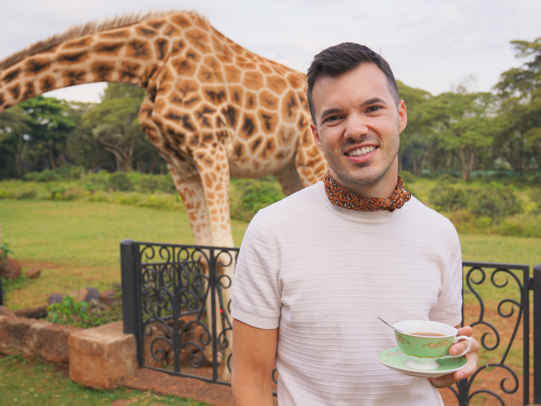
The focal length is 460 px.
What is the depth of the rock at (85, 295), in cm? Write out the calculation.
Edge pixels: (72, 296), (98, 291)
Real span ≈ 31.6 cm
Span in pixels = sqrt((98 - 72)^2 + (296 - 291)^2) = 26 px
Depth = focal length * real span / span in pixels = 460 * 31.6 / 26 = 559.1 cm
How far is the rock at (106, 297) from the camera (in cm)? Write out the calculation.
Edge pixels: (100, 295), (115, 295)
Real span ≈ 18.4 cm
Span in pixels = 115 - 100 = 15 px
Depth = focal length * real span / span in pixels = 460 * 18.4 / 15 = 564.3 cm
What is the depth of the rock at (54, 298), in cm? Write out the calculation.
Edge pixels: (46, 299), (63, 297)
Real span ≈ 19.3 cm
Span in pixels = sqrt((63 - 46)^2 + (299 - 297)^2) = 17 px
Depth = focal length * real span / span in pixels = 460 * 19.3 / 17 = 522.2 cm
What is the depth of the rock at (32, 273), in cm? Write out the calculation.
Edge pixels: (25, 275), (40, 270)
Real span ≈ 25.6 cm
Span in pixels = sqrt((40 - 25)^2 + (275 - 270)^2) = 16 px
Depth = focal length * real span / span in pixels = 460 * 25.6 / 16 = 736.0 cm
